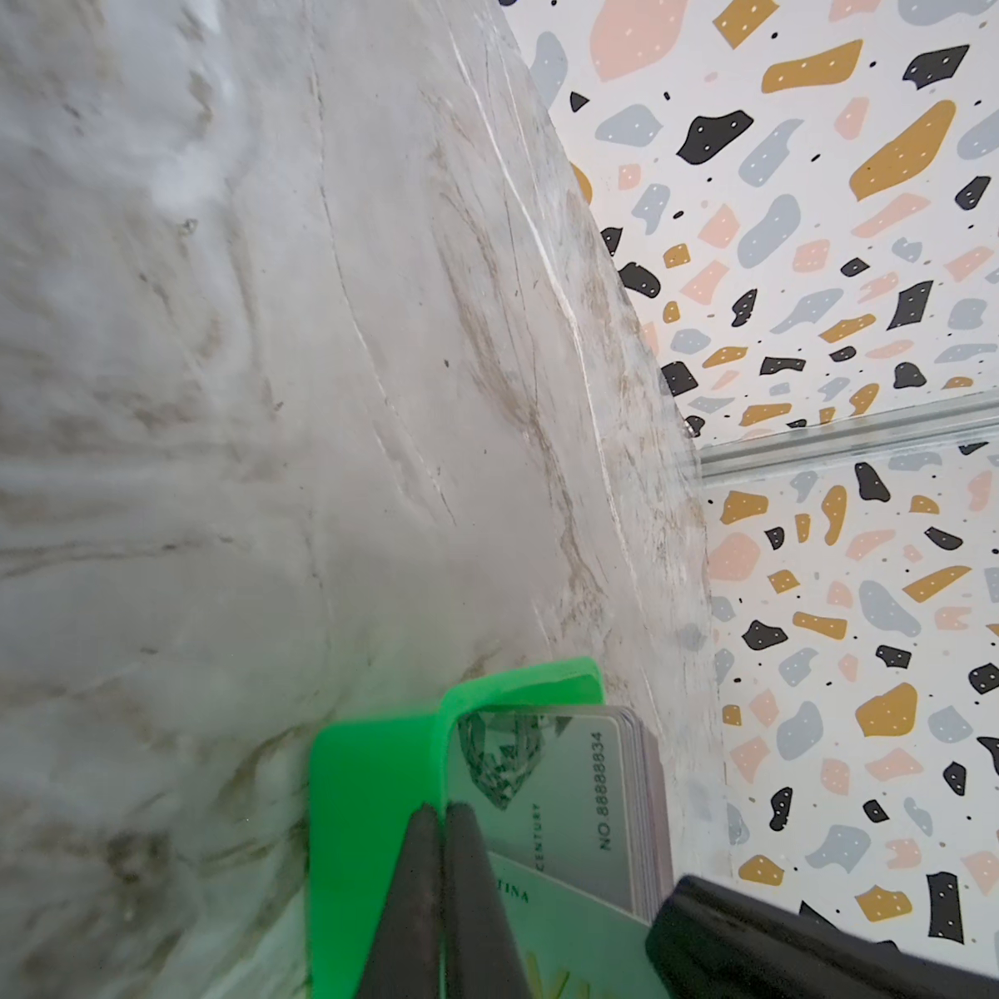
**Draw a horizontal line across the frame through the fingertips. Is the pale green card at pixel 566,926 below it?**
yes

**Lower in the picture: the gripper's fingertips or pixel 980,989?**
pixel 980,989

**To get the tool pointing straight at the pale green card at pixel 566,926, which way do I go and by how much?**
right by 2.7 centimetres; down by 3.7 centimetres

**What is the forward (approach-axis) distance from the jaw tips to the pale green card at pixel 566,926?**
0.7 centimetres

